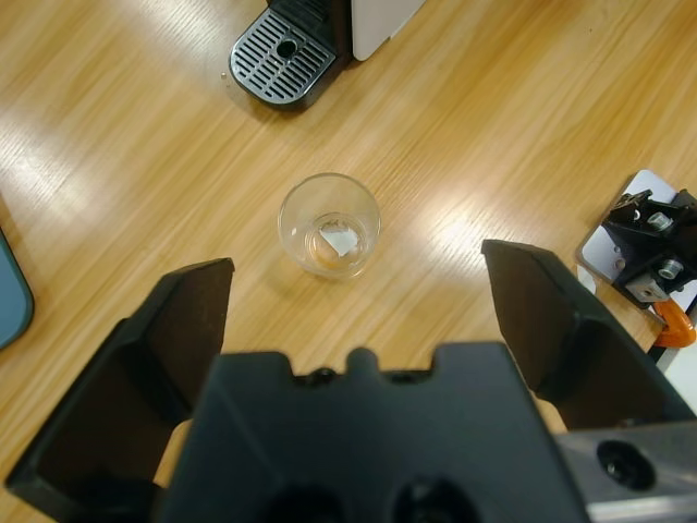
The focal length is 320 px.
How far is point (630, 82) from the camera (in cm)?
31.3
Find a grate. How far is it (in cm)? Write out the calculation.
Location: (277, 60)
Opposite edges: (241, 35), (310, 86)
Span in the image = sqrt((310 - 241)^2 + (86 - 35)^2) = 86 px
Actual span: about 8.2 cm
Depth = focal length * actual span / span in the image = 320 * 8.2 / 86 = 30.5 cm
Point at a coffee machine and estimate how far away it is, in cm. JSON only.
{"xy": [296, 48], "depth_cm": 29.2}
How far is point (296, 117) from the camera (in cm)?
31.3
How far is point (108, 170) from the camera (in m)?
0.310
